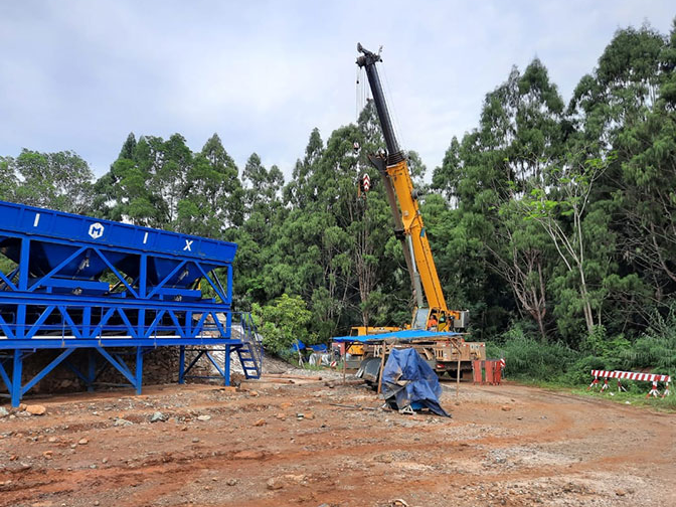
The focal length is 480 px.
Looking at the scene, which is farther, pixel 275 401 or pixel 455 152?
pixel 455 152

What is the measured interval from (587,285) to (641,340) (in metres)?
4.23

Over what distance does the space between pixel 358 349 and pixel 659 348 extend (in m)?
11.6

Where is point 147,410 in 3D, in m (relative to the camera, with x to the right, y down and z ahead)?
(-4.66, 3.85, 11.68)

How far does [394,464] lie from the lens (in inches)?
275

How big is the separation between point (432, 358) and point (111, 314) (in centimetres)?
1079

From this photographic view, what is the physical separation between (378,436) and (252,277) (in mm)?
29904

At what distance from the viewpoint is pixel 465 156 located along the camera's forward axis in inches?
1082

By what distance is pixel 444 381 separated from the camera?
1984cm

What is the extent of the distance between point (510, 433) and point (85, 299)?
11369mm

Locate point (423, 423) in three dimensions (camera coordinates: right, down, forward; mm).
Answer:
(1851, 3698, 10405)

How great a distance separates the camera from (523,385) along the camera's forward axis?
65.6 ft

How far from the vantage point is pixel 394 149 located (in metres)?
20.0

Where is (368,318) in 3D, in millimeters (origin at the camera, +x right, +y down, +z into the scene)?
(1984, 4220, 31181)

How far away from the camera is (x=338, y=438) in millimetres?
8805

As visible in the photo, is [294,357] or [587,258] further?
[294,357]

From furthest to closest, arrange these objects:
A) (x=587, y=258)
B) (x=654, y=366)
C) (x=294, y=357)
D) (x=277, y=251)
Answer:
1. (x=277, y=251)
2. (x=294, y=357)
3. (x=587, y=258)
4. (x=654, y=366)

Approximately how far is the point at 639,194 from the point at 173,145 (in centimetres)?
3374

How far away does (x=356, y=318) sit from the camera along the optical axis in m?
33.0

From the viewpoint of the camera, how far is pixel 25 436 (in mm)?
8883

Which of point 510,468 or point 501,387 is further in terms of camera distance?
point 501,387

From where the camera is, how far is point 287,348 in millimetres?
27959

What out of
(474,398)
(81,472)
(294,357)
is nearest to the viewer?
(81,472)
